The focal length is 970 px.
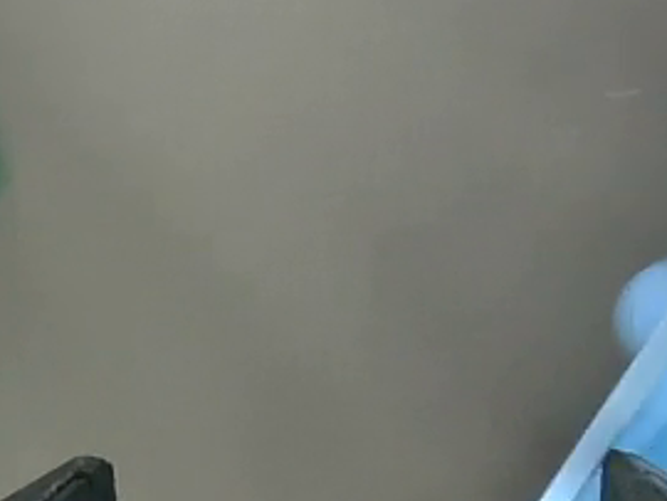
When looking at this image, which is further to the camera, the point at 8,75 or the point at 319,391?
the point at 8,75

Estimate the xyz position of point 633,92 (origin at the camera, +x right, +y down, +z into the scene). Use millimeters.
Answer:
(65, -34, 213)

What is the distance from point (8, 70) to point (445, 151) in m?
0.165

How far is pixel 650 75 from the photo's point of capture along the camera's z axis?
21.1cm

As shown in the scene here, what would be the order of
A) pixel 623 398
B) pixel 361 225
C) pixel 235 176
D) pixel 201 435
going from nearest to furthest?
pixel 623 398 → pixel 361 225 → pixel 235 176 → pixel 201 435

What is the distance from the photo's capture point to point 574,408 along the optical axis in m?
0.232

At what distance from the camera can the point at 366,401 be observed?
267mm

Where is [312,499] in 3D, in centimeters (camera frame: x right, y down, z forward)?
(-0.6, 7.5, 28.5)

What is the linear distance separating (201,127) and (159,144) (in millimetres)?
18

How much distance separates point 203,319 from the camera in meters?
0.298

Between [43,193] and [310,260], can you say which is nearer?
[310,260]

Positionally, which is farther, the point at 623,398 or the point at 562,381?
the point at 562,381

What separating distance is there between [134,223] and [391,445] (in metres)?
0.109

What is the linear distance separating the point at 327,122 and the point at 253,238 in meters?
0.043

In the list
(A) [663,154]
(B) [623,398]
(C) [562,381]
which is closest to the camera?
(B) [623,398]

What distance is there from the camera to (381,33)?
246 mm

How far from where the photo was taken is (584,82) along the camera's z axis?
0.219m

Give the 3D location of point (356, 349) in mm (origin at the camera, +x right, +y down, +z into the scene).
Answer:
(7, 28, 267)

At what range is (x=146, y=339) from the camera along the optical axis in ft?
1.029

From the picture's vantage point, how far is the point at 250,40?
270 millimetres

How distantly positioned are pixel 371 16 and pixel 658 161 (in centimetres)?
8.1

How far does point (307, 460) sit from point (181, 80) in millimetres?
117

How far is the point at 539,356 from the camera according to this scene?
23.6 centimetres
